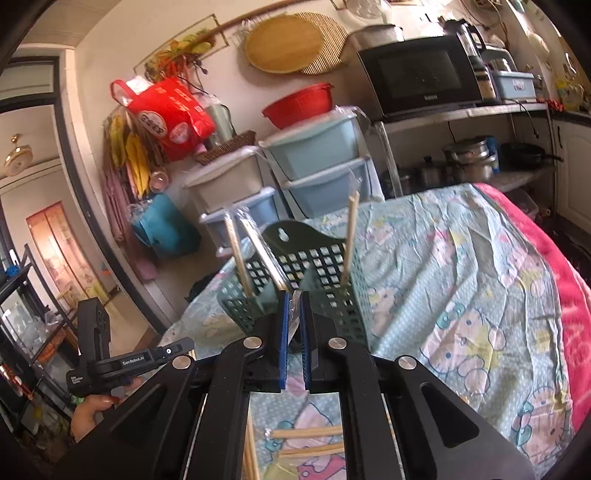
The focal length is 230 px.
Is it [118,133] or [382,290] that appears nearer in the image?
[382,290]

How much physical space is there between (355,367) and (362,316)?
0.558ft

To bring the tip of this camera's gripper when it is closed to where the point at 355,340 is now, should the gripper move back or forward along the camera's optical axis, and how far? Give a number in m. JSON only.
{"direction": "forward", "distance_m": 0.116}

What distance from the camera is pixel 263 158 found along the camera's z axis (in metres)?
0.79

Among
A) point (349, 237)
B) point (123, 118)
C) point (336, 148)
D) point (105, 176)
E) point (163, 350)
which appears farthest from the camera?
point (105, 176)

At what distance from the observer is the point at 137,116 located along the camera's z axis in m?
0.70

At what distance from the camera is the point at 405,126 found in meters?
0.61

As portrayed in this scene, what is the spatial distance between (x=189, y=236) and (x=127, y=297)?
31.84 inches

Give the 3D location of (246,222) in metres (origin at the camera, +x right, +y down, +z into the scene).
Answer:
(-0.060, -0.027, 0.290)

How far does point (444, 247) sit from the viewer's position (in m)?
0.34

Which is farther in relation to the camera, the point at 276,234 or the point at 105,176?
the point at 105,176

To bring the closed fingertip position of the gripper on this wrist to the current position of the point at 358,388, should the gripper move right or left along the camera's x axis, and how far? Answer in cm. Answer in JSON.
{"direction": "right", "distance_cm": 1.8}

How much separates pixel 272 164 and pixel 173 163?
636 millimetres

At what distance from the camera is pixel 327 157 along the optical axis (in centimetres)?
71.6

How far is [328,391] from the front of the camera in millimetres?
66

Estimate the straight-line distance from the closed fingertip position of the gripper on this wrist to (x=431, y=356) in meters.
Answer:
0.18

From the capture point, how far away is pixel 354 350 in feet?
0.24

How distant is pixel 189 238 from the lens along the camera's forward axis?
3.787 feet

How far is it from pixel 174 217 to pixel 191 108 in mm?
571

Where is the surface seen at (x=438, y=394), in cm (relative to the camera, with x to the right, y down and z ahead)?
(4.5, 4.7, 4.8)

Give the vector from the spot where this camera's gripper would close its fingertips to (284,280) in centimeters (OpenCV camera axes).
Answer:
(-1.2, 1.2, 16.1)

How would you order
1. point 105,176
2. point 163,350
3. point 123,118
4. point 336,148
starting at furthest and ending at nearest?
point 105,176 > point 123,118 > point 336,148 > point 163,350

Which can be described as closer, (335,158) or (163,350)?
(163,350)

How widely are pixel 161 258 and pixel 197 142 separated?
685 millimetres

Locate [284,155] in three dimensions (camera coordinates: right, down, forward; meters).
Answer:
(-0.029, -0.292, 0.723)

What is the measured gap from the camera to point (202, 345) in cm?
36.8

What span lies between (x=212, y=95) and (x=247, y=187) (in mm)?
570
